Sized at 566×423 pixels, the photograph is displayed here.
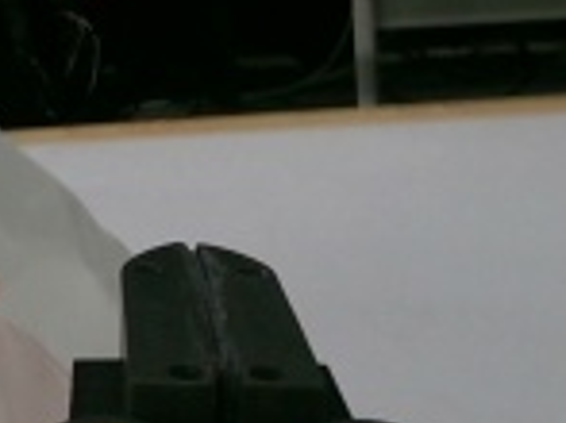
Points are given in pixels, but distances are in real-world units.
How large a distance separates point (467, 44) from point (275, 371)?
2106mm

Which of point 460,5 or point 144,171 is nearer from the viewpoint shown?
point 144,171

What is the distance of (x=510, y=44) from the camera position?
209.5cm

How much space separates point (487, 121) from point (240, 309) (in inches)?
15.98

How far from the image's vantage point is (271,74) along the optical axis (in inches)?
84.50

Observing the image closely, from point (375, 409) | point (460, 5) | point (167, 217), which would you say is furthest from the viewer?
point (460, 5)

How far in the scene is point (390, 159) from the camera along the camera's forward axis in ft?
1.507

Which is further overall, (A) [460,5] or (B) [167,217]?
(A) [460,5]

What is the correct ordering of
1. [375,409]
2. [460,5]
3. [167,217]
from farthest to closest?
[460,5] → [167,217] → [375,409]

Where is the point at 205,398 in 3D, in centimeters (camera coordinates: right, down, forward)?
(-0.7, 1.8, 7.9)

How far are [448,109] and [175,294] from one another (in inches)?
16.56

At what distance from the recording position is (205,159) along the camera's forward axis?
48.8 cm

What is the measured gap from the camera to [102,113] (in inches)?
80.99

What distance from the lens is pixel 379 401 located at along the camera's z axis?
0.310 metres

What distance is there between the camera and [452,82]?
202.9cm

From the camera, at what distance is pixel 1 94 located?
5.309ft

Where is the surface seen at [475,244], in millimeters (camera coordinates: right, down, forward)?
(81, 15, 387)

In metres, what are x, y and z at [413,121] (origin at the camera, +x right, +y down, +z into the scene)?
(0.069, -0.049, 0.492)

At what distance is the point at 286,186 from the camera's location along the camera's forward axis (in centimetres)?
45.0

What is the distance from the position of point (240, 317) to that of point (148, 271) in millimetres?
24

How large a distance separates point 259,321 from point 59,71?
2.009 m

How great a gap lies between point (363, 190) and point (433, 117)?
0.278ft
